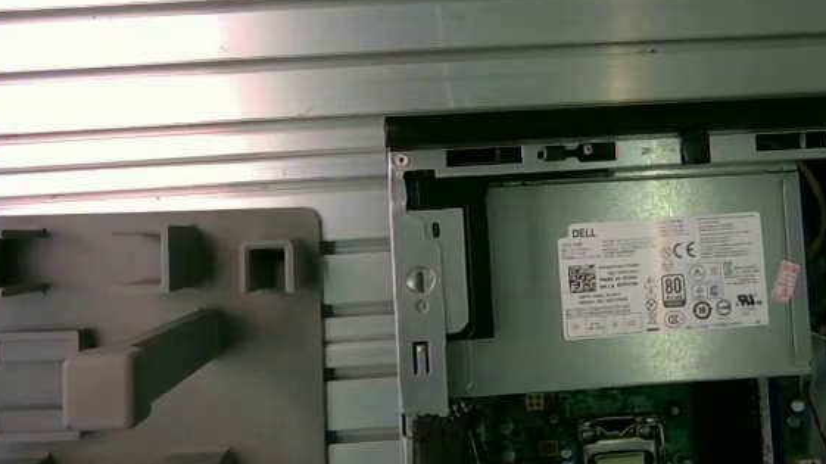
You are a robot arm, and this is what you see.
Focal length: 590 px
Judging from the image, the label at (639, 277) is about 3.0 inches long.
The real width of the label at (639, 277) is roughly 1.6 inches.
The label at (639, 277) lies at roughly 8.4 inches from the camera.
